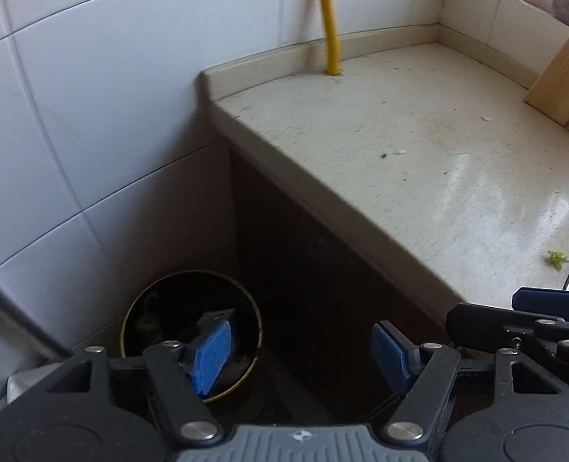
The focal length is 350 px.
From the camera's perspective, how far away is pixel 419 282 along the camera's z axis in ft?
0.906

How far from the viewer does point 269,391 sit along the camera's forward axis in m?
0.738

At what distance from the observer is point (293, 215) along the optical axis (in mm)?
432

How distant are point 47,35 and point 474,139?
49.5cm

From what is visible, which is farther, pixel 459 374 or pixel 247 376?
pixel 247 376

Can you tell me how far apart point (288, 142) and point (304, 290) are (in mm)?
253

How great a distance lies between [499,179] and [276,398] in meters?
0.701

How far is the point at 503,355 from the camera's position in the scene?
0.081 m

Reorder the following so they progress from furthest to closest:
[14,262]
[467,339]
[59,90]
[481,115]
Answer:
[481,115] > [14,262] > [59,90] > [467,339]

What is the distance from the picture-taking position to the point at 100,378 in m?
0.071

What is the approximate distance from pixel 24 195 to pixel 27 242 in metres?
0.067

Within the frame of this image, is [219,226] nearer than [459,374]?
No

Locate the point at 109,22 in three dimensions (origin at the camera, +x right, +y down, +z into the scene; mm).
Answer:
(-179, -212, 280)

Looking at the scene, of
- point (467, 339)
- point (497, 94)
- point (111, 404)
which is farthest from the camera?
point (497, 94)

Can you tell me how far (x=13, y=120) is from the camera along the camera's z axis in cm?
26.7

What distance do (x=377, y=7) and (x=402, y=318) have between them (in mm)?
505

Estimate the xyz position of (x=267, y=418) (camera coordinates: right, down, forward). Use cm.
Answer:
(-4.1, 40.5, 69.0)

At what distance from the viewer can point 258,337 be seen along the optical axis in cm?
50.6

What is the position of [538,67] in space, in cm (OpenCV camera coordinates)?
(49.9, -33.4, 51.2)

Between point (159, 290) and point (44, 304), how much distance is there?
19.8cm

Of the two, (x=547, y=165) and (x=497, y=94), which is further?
(x=497, y=94)

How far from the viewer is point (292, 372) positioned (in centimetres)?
84.9

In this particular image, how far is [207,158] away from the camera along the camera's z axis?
0.490 m
